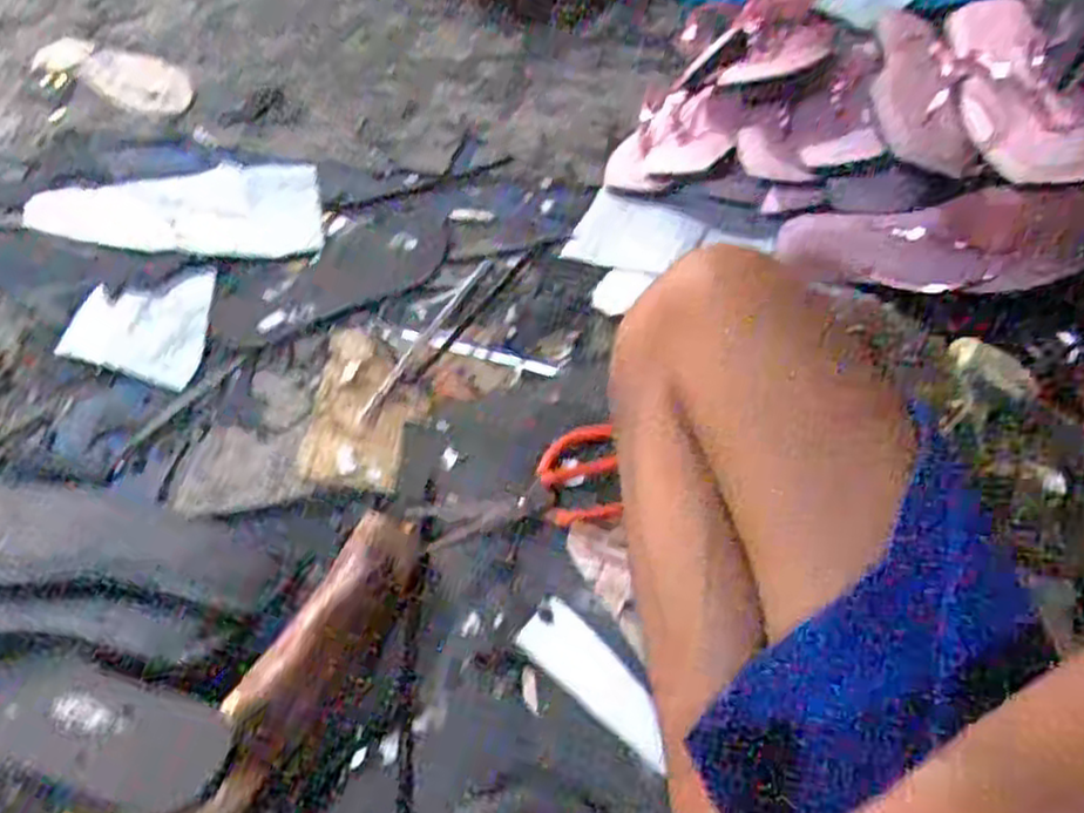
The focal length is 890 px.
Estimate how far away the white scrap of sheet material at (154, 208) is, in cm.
88.9
